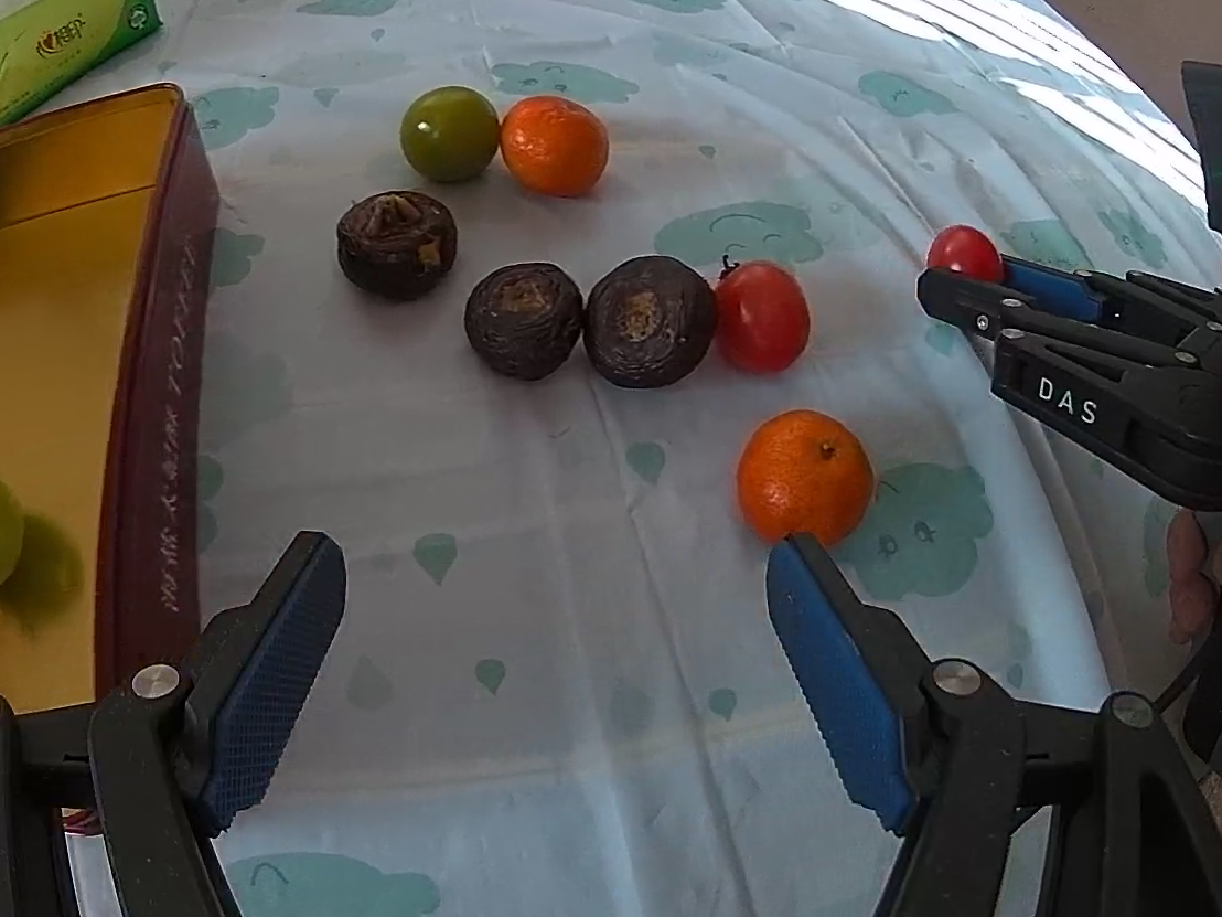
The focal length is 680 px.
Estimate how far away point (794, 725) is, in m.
0.15
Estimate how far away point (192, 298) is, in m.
0.19
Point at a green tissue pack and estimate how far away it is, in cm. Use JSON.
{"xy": [62, 2], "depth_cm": 25.8}
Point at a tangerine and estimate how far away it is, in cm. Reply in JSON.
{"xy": [803, 466], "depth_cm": 16.2}
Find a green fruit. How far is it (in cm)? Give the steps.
Position in the image: (448, 127)
Endpoints: (400, 134), (499, 134)
Size in pixels = 499 − 400 = 99 px
Actual size ≈ 3.6 cm
Distance = focal length × actual size ÷ size in pixels = 680 × 3.6 ÷ 99 = 24.7 cm
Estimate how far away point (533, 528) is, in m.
0.18
